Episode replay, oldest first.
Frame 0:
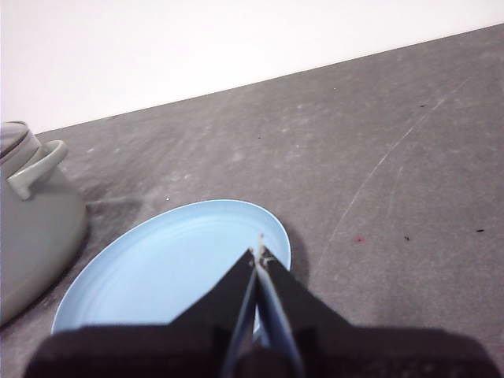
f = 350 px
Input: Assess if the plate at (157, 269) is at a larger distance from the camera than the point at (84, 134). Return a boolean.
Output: False
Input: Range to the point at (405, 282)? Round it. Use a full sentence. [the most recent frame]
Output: The point at (405, 282) lies at roughly 0.25 m from the camera.
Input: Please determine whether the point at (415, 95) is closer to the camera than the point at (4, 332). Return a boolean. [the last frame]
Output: False
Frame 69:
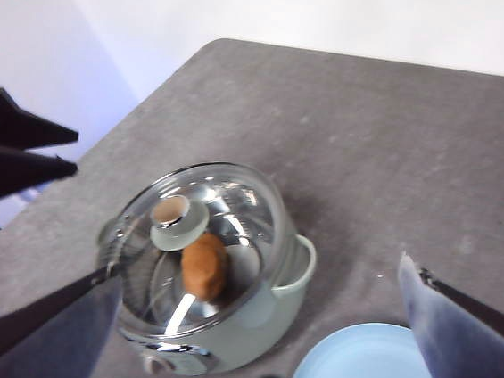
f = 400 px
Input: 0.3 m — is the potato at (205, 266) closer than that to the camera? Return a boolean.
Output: False
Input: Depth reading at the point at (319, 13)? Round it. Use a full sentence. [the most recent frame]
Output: Seen from the camera, the point at (319, 13) lies at a depth of 0.84 m.
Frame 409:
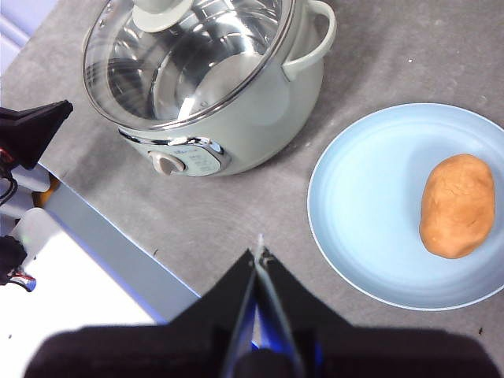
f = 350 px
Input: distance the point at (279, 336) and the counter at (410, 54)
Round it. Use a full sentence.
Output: A straight line from the point at (279, 336) to the counter at (410, 54) would be 0.41 m long.
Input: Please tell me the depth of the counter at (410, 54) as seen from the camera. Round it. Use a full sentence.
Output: The z-distance from the camera to the counter at (410, 54) is 0.41 m.
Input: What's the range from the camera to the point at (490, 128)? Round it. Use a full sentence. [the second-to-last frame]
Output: The z-distance from the camera to the point at (490, 128) is 0.62 m.
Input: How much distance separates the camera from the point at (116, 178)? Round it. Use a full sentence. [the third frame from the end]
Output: The distance between the lens and the point at (116, 178) is 0.56 m.
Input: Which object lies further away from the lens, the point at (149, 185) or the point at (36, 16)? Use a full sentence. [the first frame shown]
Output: Seen from the camera, of the point at (149, 185) and the point at (36, 16) the further one is the point at (36, 16).
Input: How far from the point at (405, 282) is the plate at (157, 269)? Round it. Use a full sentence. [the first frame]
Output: The distance of the plate at (157, 269) from the point at (405, 282) is about 0.22 m.
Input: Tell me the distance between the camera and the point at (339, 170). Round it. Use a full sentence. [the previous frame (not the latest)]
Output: Measured from the camera, the point at (339, 170) is 0.66 m away.
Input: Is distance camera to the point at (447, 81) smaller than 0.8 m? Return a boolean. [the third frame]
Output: True
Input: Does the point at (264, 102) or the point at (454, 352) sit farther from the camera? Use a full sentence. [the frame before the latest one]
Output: Comparing the point at (454, 352) and the point at (264, 102), the more distant object is the point at (264, 102).
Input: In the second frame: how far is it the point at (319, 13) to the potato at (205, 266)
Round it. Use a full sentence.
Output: The distance separating the point at (319, 13) and the potato at (205, 266) is roughly 0.61 m.
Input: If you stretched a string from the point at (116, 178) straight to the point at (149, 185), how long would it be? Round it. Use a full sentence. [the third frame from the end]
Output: The distance of the point at (116, 178) from the point at (149, 185) is about 0.09 m.
